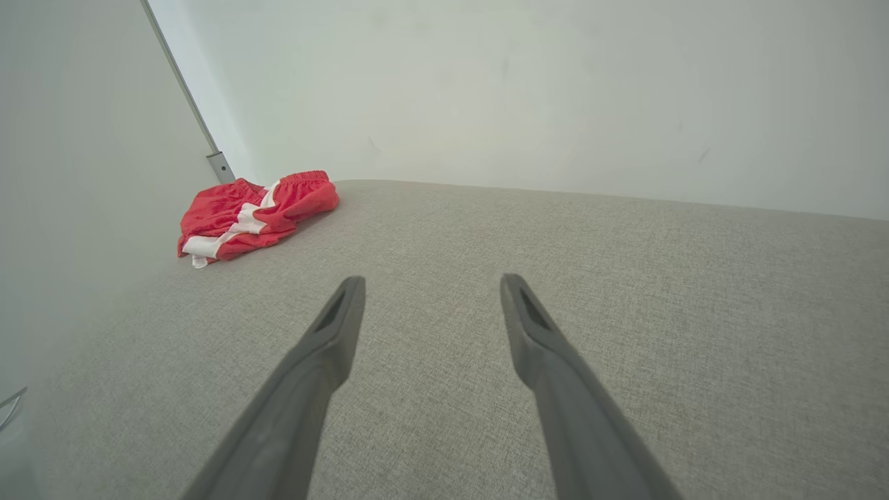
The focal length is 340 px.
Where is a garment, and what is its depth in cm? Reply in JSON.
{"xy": [242, 214], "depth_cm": 38.4}
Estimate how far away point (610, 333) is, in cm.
19.1
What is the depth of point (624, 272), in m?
0.23
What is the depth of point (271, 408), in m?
0.07
